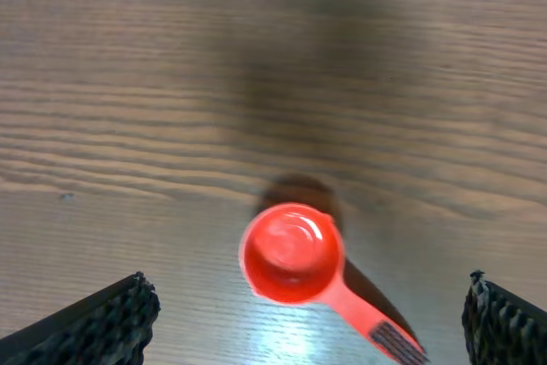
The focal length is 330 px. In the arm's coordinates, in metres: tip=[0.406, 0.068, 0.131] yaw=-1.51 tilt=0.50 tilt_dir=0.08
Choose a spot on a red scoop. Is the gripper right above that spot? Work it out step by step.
Red scoop: pixel (293, 257)
Where the gripper would land: (313, 241)
Error right in the image ≈ -0.014 m
Error up in the image ≈ -0.012 m
Image right, in the arm's axes = (cos(yaw), sin(yaw)) = (cos(-1.51), sin(-1.51)) = (0.061, -0.998)
Image up, in the arm's axes = (-sin(yaw), cos(yaw)) = (0.998, 0.061)
Move = error right · image right + error up · image up = -0.014 · (0.061, -0.998) + (-0.012) · (0.998, 0.061) = (-0.013, 0.013) m
Target = tip + move = (0.406, 0.068) + (-0.013, 0.013) = (0.393, 0.081) m
Distance to move = √((-0.013)² + 0.013²) = 0.018 m
Lined up (within 0.02 m)? 0.018 < 0.02, so yes
